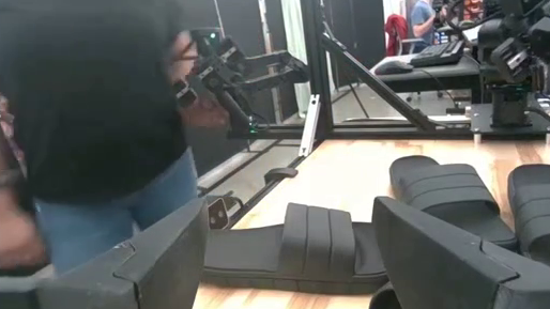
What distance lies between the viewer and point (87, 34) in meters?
0.542

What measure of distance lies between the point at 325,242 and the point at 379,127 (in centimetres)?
50.5

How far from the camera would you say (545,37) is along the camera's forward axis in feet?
1.531

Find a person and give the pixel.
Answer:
[65, 94]

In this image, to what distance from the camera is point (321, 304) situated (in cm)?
34.1

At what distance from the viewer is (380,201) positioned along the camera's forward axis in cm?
10.5

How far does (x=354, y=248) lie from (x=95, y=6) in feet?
1.775

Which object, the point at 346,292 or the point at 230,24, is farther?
the point at 230,24

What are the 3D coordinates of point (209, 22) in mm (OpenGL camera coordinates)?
(-557, 1107, -2879)

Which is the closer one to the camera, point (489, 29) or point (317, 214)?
point (317, 214)

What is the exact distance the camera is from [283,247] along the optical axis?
1.208 ft

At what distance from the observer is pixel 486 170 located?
55.7 centimetres

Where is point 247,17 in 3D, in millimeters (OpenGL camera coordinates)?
(-263, 1298, -3261)

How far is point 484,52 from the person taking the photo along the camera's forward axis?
0.594 metres

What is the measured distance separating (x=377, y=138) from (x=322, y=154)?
0.449 feet

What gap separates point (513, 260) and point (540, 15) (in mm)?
578

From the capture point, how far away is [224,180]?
297.2 cm

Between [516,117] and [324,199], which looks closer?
[324,199]
